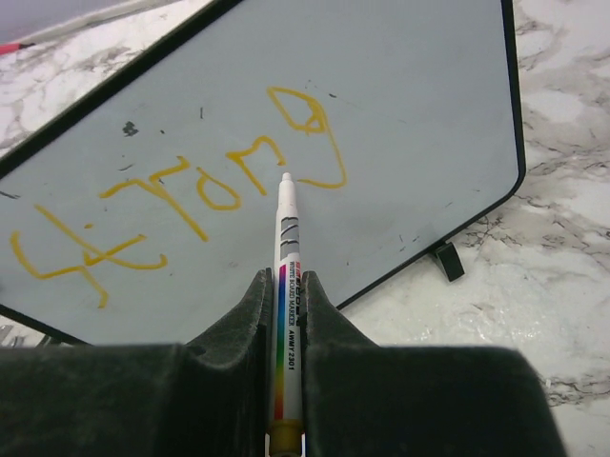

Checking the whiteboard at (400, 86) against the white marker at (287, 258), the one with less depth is the white marker.
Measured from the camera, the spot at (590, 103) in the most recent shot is 30.0 centimetres away.
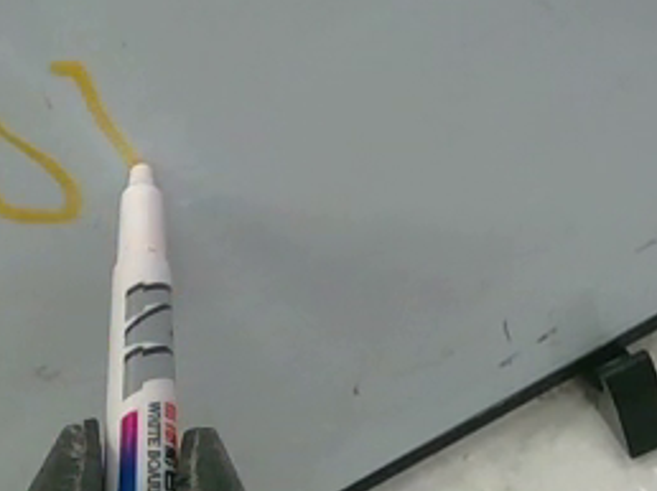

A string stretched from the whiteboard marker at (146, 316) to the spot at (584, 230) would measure 12.5 centimetres.
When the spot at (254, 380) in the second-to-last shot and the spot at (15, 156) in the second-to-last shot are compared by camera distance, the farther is the spot at (15, 156) in the second-to-last shot.
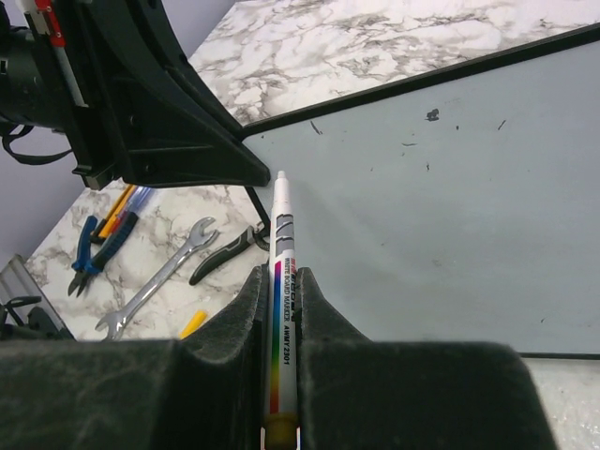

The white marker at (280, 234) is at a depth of 15.0 centimetres.
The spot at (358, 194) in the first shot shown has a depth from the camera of 22.0 centimetres.
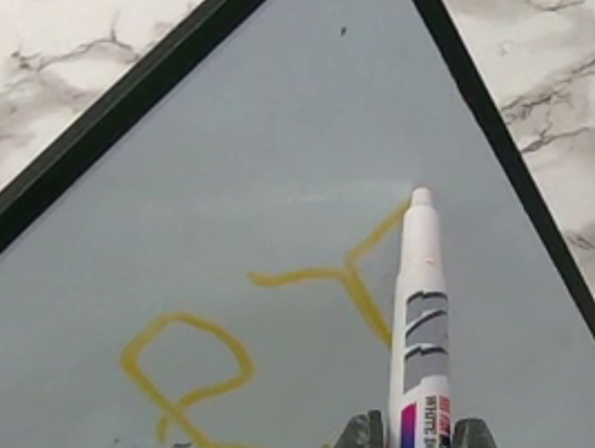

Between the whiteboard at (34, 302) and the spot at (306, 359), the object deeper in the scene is the spot at (306, 359).
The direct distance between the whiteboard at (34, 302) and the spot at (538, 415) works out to 13.7 centimetres.
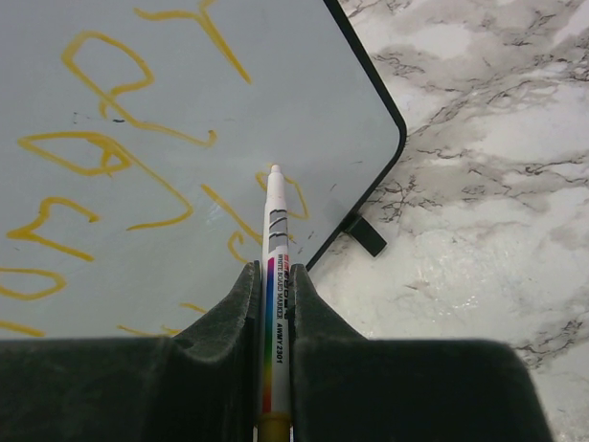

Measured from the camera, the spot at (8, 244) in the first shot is 16.8 centimetres away.
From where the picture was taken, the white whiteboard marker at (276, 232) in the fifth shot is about 15.1 centimetres away.
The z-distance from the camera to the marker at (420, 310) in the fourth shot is 15.6 centimetres.
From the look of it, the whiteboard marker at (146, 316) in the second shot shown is 15.1 centimetres from the camera.
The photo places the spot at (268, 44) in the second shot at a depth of 18.2 centimetres.
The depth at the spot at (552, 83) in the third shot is 14.4 centimetres.
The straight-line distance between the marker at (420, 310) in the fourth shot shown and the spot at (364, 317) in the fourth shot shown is 2.8 centimetres.
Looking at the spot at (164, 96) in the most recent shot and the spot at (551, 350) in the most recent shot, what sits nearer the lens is the spot at (164, 96) in the most recent shot.
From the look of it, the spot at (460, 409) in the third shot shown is 3.2 centimetres from the camera.
